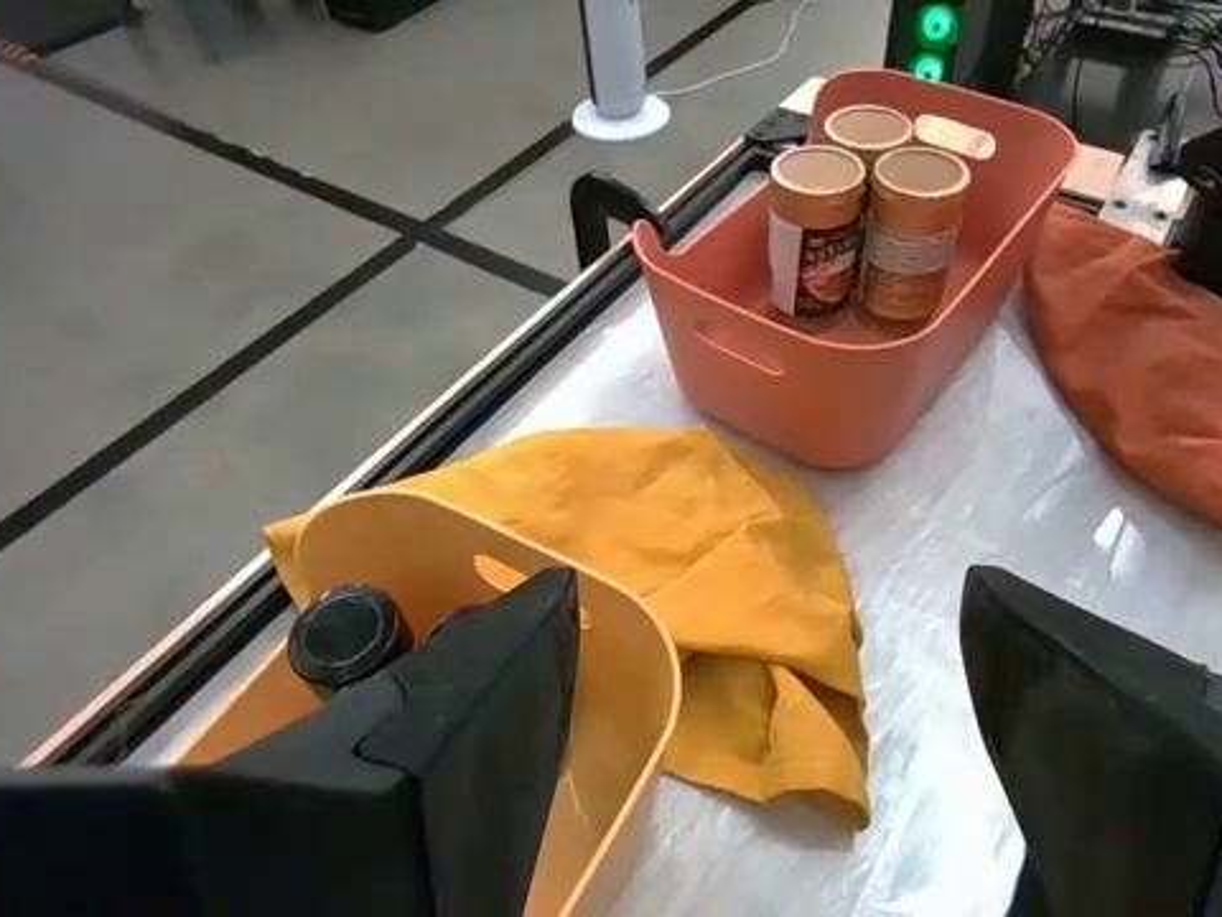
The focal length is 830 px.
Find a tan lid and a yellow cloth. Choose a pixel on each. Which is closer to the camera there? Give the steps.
Tan lid: at (813, 169), depth ~ 51.3 cm
Yellow cloth: at (642, 500), depth ~ 45.0 cm
Depths: 45.0 < 51.3
Closer: yellow cloth
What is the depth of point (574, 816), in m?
0.376
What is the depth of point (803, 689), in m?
0.374
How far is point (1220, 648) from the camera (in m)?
0.418
